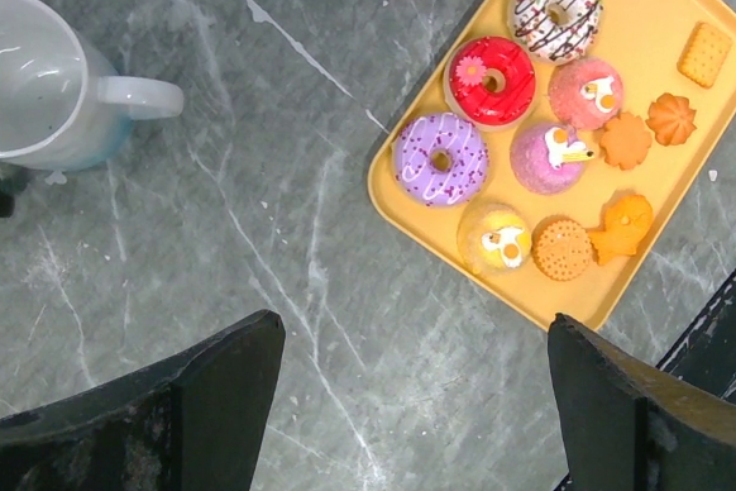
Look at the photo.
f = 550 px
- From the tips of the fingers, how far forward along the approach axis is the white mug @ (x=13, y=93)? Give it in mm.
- 218mm
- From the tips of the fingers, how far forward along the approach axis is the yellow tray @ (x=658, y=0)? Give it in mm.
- 367mm
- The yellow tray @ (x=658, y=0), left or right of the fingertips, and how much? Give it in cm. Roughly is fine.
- right 19cm
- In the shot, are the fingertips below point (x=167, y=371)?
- no
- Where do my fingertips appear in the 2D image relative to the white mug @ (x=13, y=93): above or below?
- below
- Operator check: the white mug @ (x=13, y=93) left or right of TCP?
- left
